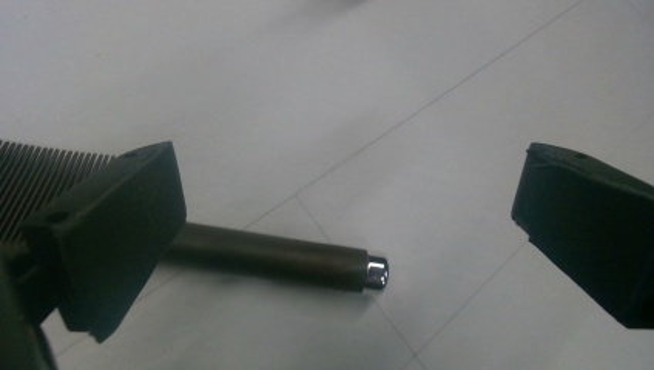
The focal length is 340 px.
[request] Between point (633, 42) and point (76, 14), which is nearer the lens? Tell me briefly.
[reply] I'd say point (76, 14).
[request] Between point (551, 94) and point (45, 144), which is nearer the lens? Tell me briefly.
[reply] I'd say point (45, 144).
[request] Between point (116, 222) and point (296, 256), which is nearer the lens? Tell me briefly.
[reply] I'd say point (116, 222).
